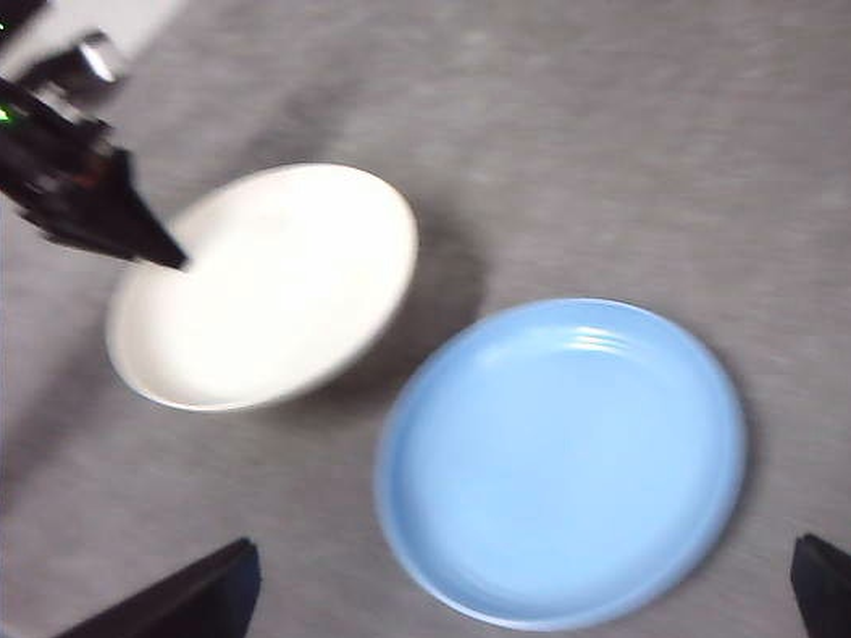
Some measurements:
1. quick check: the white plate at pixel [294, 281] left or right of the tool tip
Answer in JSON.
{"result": "left"}
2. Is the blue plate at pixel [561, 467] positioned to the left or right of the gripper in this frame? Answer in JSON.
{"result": "right"}
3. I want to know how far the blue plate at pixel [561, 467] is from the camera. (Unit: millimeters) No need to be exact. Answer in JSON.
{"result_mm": 418}
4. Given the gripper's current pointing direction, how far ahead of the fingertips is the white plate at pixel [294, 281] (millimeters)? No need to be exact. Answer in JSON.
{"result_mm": 397}
